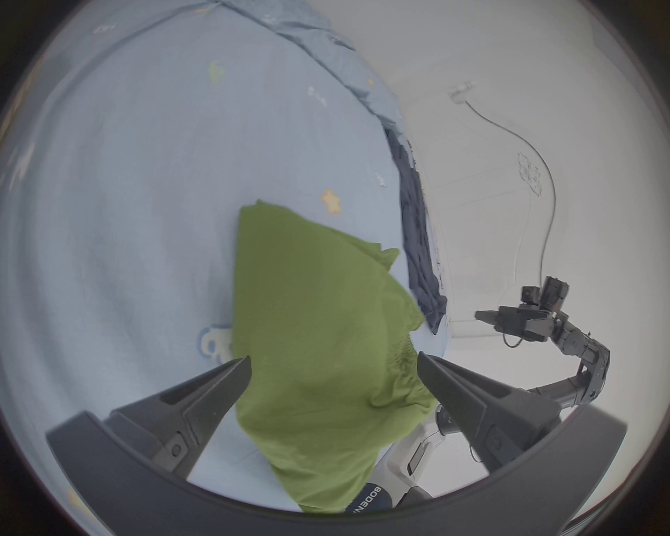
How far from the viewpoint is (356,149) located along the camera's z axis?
13.19 inches

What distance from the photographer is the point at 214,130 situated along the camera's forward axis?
0.120 metres

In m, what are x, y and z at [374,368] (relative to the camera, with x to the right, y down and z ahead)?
(0.041, 0.104, 0.170)

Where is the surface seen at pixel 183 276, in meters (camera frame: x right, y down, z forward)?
(-0.099, 0.006, 0.097)

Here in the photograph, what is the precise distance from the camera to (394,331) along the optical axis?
218 mm

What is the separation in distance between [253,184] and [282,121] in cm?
11.8

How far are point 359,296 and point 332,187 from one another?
0.159m

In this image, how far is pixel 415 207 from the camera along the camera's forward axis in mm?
547

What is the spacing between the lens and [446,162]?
768 mm

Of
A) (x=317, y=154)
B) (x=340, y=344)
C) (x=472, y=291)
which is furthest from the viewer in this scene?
(x=472, y=291)

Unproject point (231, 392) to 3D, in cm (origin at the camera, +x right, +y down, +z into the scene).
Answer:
(-4.7, 5.7, 6.6)

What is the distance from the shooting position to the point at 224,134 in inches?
5.05

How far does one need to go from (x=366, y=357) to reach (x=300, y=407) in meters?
0.075

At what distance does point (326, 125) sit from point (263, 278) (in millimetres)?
294

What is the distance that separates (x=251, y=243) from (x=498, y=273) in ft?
2.976

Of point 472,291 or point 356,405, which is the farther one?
point 472,291

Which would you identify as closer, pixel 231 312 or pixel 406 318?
pixel 231 312

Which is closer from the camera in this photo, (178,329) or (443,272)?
(178,329)

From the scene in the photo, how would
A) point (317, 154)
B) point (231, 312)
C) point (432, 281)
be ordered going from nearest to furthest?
point (231, 312) → point (317, 154) → point (432, 281)

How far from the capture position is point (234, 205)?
0.433ft

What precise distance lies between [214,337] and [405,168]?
72.6 cm

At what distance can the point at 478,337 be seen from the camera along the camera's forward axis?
2.109 feet

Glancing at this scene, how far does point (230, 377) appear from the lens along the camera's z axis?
6.7 centimetres
